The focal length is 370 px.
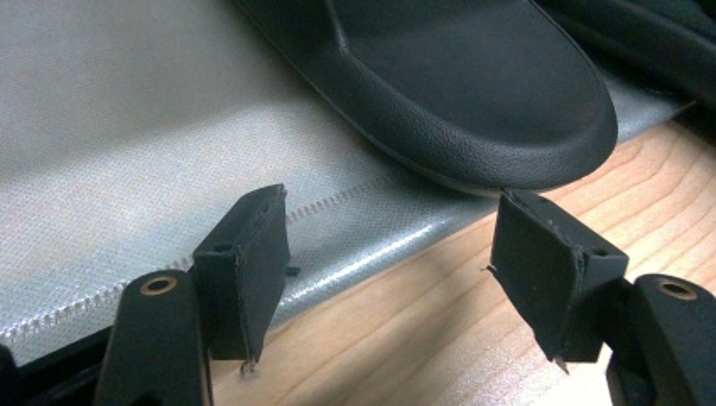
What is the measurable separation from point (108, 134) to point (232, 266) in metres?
0.096

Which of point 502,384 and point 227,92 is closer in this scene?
point 502,384

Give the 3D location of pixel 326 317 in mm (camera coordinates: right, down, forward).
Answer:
(-9, 32, 104)

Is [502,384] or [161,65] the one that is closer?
[502,384]

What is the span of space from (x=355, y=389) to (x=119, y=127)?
0.385ft

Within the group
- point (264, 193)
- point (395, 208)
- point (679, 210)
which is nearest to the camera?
point (264, 193)

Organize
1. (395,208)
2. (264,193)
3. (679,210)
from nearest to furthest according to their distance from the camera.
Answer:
1. (264,193)
2. (395,208)
3. (679,210)

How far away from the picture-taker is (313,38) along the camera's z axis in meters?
0.117

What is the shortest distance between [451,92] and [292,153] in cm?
5.7

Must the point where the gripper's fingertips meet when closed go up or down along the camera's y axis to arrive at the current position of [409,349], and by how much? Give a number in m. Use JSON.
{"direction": "down", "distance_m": 0.033}

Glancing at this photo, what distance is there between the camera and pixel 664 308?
5.8cm

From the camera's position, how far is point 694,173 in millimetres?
151

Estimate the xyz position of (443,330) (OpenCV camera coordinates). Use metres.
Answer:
(0.024, 0.037, 0.105)

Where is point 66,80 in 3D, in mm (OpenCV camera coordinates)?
(-111, -47, 138)

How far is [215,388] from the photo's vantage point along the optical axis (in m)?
0.091

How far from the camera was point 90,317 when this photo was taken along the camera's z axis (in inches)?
3.70

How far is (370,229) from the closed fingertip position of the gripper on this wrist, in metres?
0.006

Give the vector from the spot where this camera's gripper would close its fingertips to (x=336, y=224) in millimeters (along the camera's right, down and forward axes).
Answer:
(-16, -1, 1)

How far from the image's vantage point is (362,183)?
0.409ft

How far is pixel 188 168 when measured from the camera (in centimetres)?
12.2

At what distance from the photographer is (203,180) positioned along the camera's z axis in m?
0.121

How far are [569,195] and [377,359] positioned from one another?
0.095 meters

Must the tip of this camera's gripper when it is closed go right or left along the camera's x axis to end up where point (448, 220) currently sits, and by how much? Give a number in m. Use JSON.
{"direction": "right", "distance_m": 0.019}

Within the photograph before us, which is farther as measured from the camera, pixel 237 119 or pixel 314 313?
pixel 237 119

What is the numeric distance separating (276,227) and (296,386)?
0.043 m

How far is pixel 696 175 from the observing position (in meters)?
0.151

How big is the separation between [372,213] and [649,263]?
9.8 centimetres
